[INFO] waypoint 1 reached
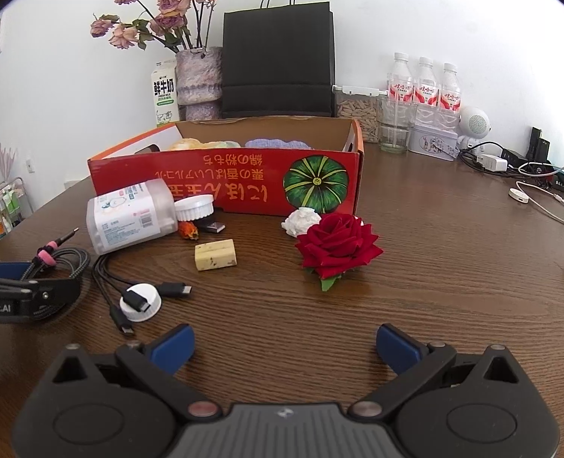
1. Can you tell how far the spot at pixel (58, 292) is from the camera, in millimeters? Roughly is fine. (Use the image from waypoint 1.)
I'd estimate 151 mm.
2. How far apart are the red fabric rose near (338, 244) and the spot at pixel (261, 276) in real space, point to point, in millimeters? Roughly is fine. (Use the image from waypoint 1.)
Around 61 mm.
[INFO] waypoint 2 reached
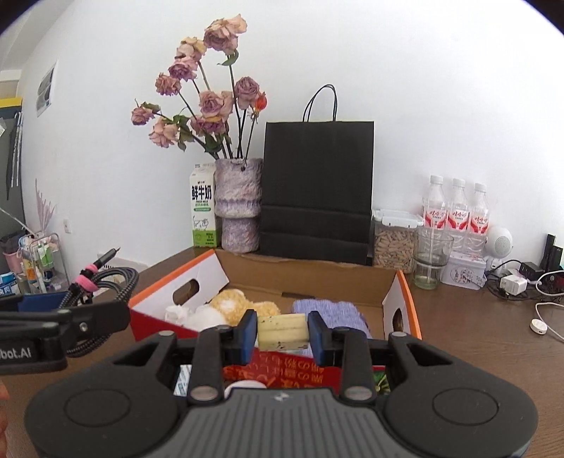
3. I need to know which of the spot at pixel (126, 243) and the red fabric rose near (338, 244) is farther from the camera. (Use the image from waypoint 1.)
The spot at pixel (126, 243).
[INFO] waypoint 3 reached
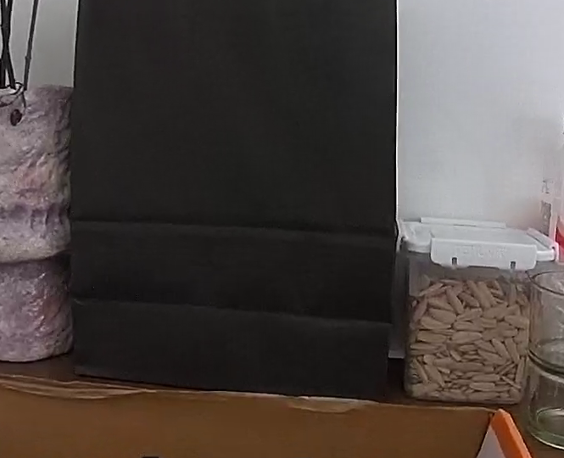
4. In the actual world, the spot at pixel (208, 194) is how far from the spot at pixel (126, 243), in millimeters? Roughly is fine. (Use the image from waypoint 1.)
I'd say 92 mm.
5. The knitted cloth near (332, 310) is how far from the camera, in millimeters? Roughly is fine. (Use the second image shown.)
Approximately 329 mm.
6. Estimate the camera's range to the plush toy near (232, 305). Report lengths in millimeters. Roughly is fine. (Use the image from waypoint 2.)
Somewhere near 315 mm.
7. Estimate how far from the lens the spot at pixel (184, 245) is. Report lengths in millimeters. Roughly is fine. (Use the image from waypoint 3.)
It's about 467 mm away.
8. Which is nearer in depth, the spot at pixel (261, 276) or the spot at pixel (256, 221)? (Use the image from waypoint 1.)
The closer one is the spot at pixel (261, 276).
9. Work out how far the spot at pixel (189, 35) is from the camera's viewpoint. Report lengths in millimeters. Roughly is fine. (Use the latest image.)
Depth: 454 mm.
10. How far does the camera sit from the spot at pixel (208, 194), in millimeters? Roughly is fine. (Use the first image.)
Estimated at 266 mm.
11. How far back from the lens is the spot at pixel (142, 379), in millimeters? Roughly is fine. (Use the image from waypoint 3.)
The spot at pixel (142, 379) sits about 486 mm away.
